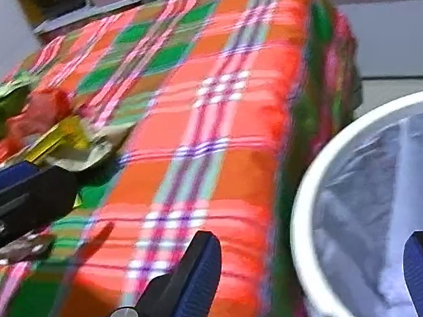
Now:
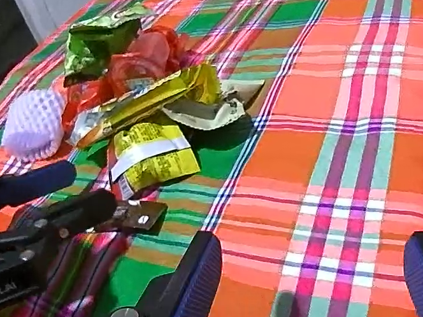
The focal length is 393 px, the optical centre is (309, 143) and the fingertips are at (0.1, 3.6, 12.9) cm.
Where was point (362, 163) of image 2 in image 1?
[194, 180]
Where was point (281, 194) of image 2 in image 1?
[131, 214]
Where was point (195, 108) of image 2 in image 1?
[75, 153]
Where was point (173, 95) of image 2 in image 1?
[52, 145]
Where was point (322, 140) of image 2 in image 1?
[168, 166]
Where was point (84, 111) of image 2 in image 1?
out of view
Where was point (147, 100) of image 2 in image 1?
[36, 152]
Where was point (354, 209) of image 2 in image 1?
[182, 219]
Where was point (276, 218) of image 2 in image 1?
[125, 234]
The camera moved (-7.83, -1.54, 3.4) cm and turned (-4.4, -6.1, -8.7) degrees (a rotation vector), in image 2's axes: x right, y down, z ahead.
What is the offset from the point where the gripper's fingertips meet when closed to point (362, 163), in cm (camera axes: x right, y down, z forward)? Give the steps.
In image 1: (194, 180)
Lens distortion: small
Without the rotation = (194, 180) rotated by (4.4, 6.1, 8.7) degrees = (236, 135)
Shift in x = 236 − 362 = -126 px
Pixels from centre = 236 − 309 = -73 px
Depth = (focal length × move right − pixels from centre × move ahead) / shift = (393 × (-7.83) − (-73) × 3.4) / (-126) = (-3077.19 − (-248.2)) / (-126) = -2828.99 / (-126) = 22.5 cm
Right of the camera = (x − centre x) × depth / focal length = (362 − 309) × 22.5 / 393 = 3.0 cm
Down from the camera = (y − centre y) × depth / focal length = (163 − 143) × 22.5 / 393 = 1.1 cm
Offset = (right, down, depth) − fingertips = (3.0, 1.1, 22.5) − (0.1, 3.6, 12.9) = (2.9, -2.5, 9.6) cm
Between the fingers? no
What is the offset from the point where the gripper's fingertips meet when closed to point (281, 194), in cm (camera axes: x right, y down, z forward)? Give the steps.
In image 1: (131, 214)
Lens distortion: too large to triangulate
Depth ≈ 21.3 cm
Right of the camera = (x − centre x) × depth / focal length = (281 − 309) × 21.3 / 393 = -1.5 cm
Down from the camera = (y − centre y) × depth / focal length = (194 − 143) × 21.3 / 393 = 2.8 cm
Offset = (right, down, depth) − fingertips = (-1.5, 2.8, 21.3) − (0.1, 3.6, 12.9) = (-1.6, -0.8, 8.4) cm
Between the fingers? no
